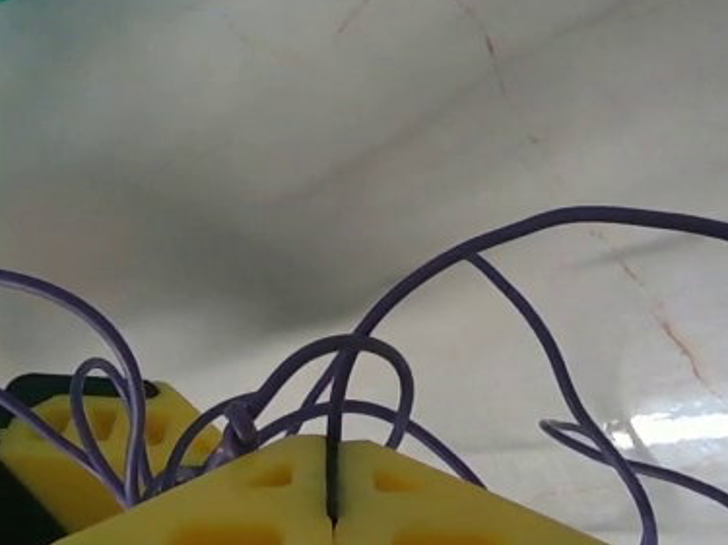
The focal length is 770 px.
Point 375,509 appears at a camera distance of 75 mm.
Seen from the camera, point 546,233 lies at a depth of 175 mm.
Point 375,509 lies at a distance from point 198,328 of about 216 mm.
